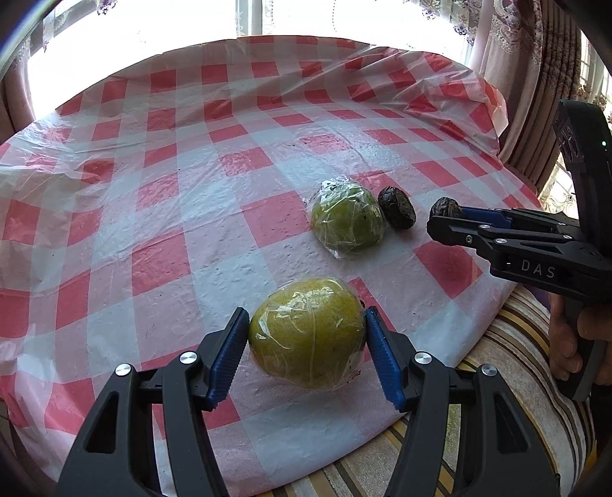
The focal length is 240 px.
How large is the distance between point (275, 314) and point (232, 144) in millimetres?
281

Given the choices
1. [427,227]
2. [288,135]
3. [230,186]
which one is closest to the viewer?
[427,227]

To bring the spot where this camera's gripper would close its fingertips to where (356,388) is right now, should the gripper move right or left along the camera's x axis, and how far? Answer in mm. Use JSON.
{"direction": "right", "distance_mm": 29}

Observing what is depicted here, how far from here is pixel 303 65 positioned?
42.8 cm

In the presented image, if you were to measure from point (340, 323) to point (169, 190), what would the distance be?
240mm

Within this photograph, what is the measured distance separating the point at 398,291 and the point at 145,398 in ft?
0.544

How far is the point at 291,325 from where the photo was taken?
0.098m

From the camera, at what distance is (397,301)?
0.158m

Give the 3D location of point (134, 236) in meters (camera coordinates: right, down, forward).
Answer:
(-0.170, -0.017, 0.187)

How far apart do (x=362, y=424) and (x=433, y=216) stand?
0.147 meters

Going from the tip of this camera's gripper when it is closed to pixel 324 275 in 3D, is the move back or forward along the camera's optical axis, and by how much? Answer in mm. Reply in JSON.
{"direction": "forward", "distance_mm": 40}

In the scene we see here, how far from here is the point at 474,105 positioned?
1.052 feet

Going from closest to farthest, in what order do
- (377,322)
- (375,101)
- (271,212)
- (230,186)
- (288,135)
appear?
(377,322), (271,212), (230,186), (288,135), (375,101)

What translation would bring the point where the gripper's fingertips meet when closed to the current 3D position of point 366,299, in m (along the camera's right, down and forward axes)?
(0.042, -0.003, 0.029)

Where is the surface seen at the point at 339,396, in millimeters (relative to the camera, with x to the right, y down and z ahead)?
(18, 83, 119)

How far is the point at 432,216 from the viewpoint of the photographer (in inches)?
6.12

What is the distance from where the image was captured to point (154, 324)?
5.44 inches

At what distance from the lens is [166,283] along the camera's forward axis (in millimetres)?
159

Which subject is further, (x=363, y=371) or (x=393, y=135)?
(x=393, y=135)

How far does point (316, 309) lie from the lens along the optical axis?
0.101m

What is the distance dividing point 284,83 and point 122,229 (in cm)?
44.2

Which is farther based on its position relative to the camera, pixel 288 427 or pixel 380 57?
pixel 380 57

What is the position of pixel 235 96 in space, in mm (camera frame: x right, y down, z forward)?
(-145, -318, 383)

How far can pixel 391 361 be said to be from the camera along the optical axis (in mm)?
75

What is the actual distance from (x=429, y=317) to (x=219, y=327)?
0.147 metres

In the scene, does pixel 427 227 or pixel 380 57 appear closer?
pixel 427 227

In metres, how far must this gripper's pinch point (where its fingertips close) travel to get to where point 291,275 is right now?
0.045
